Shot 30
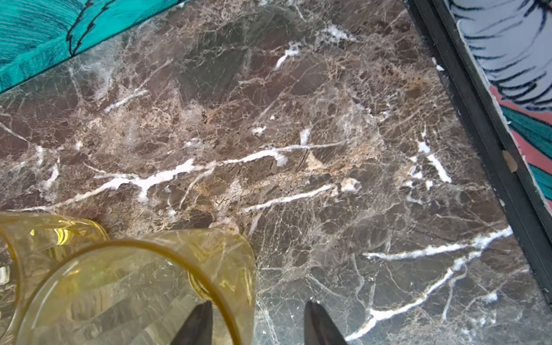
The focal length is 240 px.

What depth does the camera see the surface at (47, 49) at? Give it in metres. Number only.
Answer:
0.231
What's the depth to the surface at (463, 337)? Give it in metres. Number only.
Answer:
0.204
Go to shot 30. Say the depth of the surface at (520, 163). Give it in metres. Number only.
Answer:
0.264
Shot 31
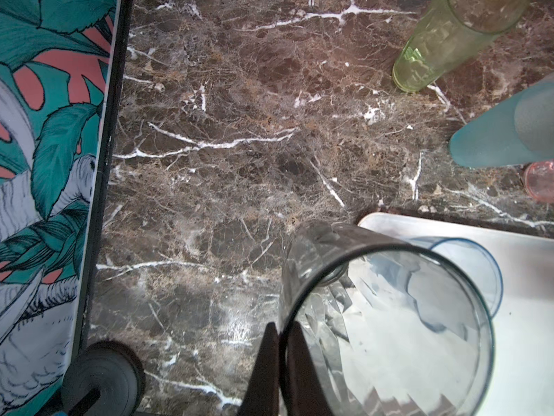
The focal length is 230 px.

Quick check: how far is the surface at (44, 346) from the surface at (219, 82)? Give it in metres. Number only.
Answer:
0.465
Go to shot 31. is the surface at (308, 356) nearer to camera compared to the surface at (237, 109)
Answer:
Yes
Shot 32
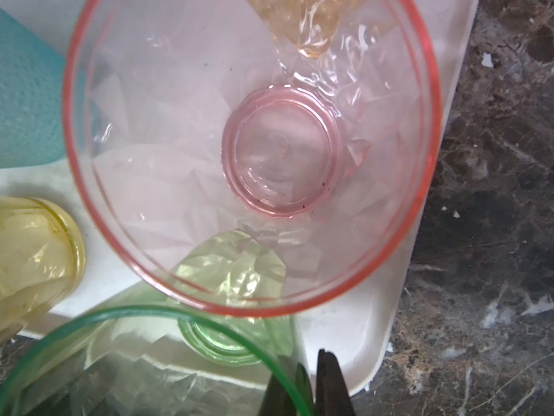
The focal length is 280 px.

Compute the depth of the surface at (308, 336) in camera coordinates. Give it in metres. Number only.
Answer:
0.160
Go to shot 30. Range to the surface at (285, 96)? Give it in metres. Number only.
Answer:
0.226
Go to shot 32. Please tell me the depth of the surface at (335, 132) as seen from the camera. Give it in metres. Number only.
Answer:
0.141
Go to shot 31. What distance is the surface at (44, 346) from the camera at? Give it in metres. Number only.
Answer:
0.370
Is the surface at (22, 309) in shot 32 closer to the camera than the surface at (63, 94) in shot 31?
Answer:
Yes
